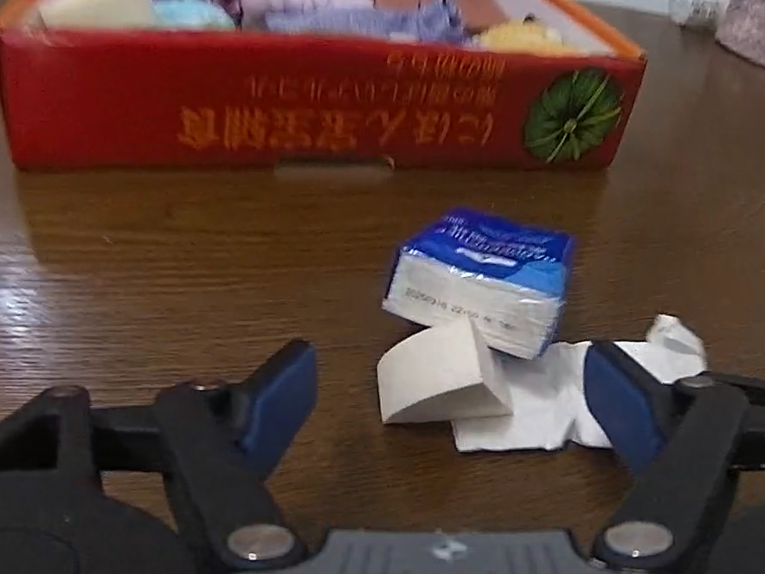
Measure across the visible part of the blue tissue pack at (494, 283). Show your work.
Actual span ~ 5.2 cm
Opposite edges: (395, 259), (564, 301)
Span in pixels = sqrt((564 - 395)**2 + (301 - 259)**2) = 174 px
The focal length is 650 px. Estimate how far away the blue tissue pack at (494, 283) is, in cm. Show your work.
Depth = focal length * actual span / span in pixels = 650 * 5.2 / 174 = 19.4 cm
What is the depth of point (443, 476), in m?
0.177
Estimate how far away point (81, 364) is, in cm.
17.8
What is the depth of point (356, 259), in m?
0.255
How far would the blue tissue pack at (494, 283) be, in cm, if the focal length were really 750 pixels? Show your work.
Depth = focal length * actual span / span in pixels = 750 * 5.2 / 174 = 22.4 cm
